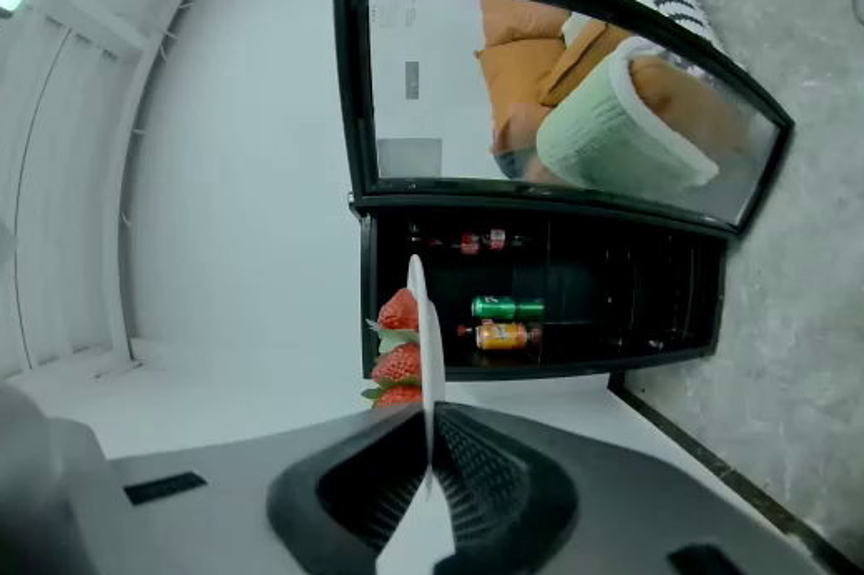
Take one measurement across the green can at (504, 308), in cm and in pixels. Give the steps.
Real size ≈ 20.0 cm
Edges: (472, 308), (544, 308)
Size in pixels = 544 − 472 = 72 px
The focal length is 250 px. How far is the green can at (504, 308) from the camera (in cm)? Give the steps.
Depth = focal length × real size / size in pixels = 250 × 20.0 / 72 = 69.4 cm
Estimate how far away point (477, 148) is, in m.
0.40
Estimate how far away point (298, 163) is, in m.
0.92
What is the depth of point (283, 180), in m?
0.93
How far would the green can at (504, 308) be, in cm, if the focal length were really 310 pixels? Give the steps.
Depth = focal length × real size / size in pixels = 310 × 20.0 / 72 = 86.1 cm
